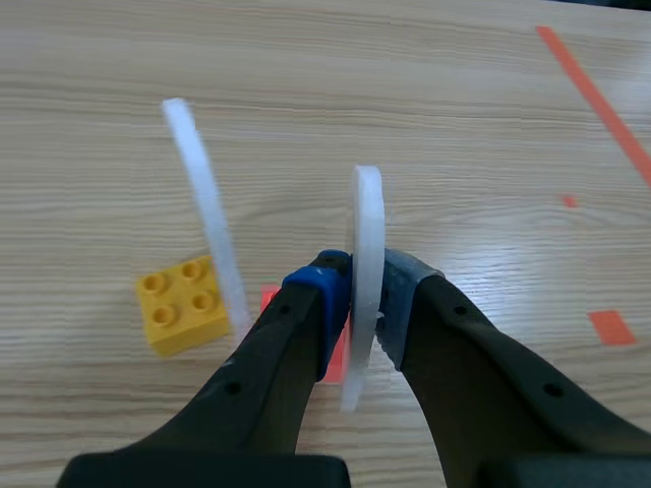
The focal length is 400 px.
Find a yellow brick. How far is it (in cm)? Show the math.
Pixel: (181, 305)
Edge pixels: (142, 319), (220, 295)
Size in the image = √((220 - 142)² + (319 - 295)²) = 82 px
Physical size ≈ 3.1 cm
Depth = focal length × physical size / size in the image = 400 × 3.1 / 82 = 15.1 cm
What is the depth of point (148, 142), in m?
0.235
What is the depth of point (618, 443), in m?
0.065
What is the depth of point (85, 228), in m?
0.198
